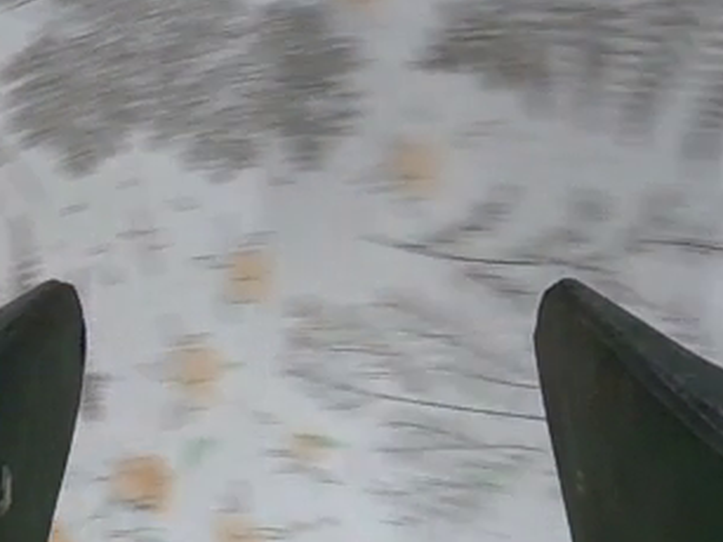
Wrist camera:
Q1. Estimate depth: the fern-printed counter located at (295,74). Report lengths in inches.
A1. 11.9 in

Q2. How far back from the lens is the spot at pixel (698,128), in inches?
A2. 10.9 in

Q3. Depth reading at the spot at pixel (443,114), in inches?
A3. 11.5 in

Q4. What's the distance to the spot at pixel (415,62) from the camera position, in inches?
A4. 11.5 in

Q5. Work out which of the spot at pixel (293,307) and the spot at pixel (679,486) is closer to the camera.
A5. the spot at pixel (679,486)

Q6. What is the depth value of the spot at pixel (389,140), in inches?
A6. 11.7 in

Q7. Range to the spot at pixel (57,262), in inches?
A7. 13.0 in

